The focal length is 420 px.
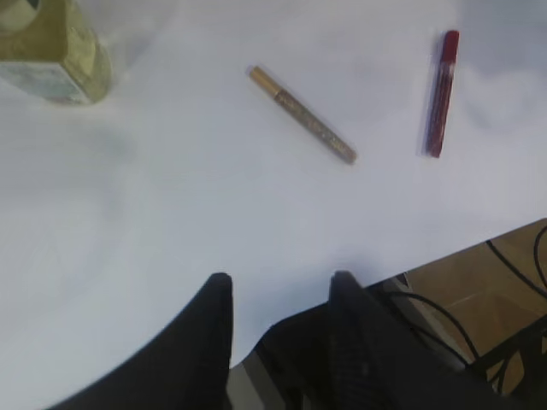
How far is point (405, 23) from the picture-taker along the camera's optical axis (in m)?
0.422

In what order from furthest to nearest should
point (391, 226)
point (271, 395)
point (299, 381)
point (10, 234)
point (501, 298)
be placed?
point (501, 298) → point (271, 395) → point (299, 381) → point (391, 226) → point (10, 234)

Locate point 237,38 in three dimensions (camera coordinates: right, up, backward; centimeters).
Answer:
(-3.4, 14.0, -38.8)

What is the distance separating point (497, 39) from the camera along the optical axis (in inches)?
17.44

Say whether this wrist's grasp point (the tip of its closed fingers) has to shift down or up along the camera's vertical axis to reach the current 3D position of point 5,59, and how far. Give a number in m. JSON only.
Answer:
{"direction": "up", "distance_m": 0.105}

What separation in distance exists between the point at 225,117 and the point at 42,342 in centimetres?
24.8

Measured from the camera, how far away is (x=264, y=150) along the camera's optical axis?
39.3 cm

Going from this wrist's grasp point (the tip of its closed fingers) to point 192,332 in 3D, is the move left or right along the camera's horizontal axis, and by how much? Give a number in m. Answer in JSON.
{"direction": "left", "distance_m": 0.019}

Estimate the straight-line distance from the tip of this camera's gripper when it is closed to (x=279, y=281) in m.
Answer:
0.282

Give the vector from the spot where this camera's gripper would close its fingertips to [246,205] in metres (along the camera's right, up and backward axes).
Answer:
(-0.028, 0.018, -0.269)

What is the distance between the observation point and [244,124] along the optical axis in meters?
0.389

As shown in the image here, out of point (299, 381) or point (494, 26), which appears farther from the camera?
point (299, 381)

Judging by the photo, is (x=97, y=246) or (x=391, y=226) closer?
(x=97, y=246)

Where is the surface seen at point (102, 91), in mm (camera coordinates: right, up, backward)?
(-143, 82, -351)

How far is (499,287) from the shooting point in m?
1.352

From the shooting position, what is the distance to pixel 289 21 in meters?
0.398

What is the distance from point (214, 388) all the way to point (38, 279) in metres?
0.322

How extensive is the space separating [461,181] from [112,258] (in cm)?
34.7

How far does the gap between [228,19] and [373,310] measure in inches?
13.82

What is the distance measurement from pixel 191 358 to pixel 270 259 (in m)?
0.321

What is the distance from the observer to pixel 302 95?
40.0 centimetres

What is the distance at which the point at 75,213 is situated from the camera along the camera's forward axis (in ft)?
1.184

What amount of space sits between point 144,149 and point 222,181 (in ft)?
0.243

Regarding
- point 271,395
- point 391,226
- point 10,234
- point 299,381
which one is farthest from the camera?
point 271,395

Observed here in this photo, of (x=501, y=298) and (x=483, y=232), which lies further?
(x=501, y=298)

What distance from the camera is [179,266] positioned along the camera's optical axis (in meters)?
0.378

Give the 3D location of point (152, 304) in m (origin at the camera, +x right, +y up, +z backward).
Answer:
(-0.108, -0.101, -0.374)
